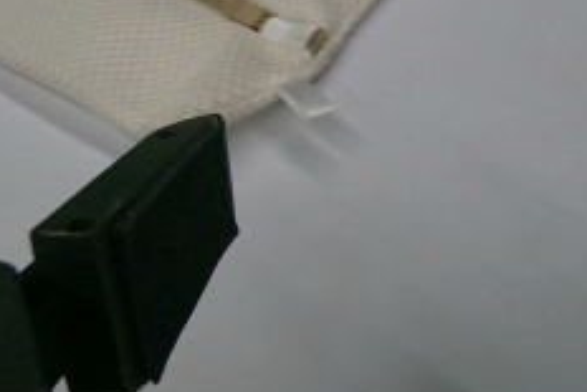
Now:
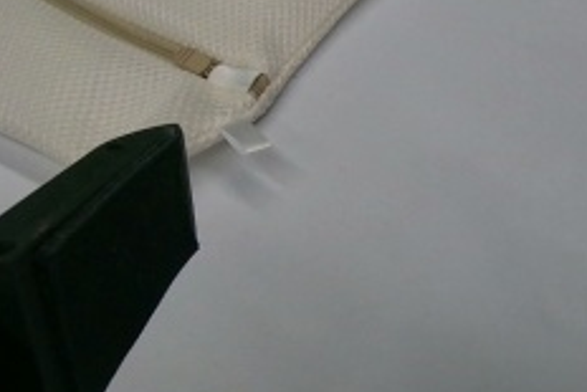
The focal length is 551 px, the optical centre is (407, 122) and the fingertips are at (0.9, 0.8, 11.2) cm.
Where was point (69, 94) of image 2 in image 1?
[111, 44]
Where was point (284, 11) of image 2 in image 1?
out of view
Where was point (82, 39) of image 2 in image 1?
out of view
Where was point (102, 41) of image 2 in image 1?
out of view
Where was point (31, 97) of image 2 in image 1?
[71, 45]
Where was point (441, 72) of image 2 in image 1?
[512, 33]
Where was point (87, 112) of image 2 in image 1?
[131, 64]
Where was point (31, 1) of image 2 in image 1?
out of view
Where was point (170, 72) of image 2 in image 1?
[220, 23]
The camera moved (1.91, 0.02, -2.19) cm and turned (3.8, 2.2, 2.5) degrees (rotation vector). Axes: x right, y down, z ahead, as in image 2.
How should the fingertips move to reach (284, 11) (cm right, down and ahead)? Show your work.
In image 1: out of view, so can't triangulate
Estimated depth ≈ 26.2 cm
Right of the camera = (x - centre x) * depth / focal length = (284 - 407) * 26.2 / 551 = -5.8 cm
Down from the camera = (y - centre y) * depth / focal length = (11 - 122) * 26.2 / 551 = -5.3 cm
Offset = (right, down, depth) - fingertips = (-5.8, -5.3, 26.2) - (0.9, 0.8, 11.2) = (-6.7, -6.1, 15.0) cm
Would closing now pinch that exact spot? no
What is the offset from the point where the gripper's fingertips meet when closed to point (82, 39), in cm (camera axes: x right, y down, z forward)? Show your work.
In image 1: out of view, so can't triangulate
Estimated depth ≈ 25.2 cm
Right of the camera ≈ -15.0 cm
Down from the camera ≈ -3.9 cm
Offset = (right, down, depth) - fingertips = (-15.0, -3.9, 25.2) - (0.9, 0.8, 11.2) = (-15.9, -4.7, 14.0) cm
Would closing now pinch that exact spot? no
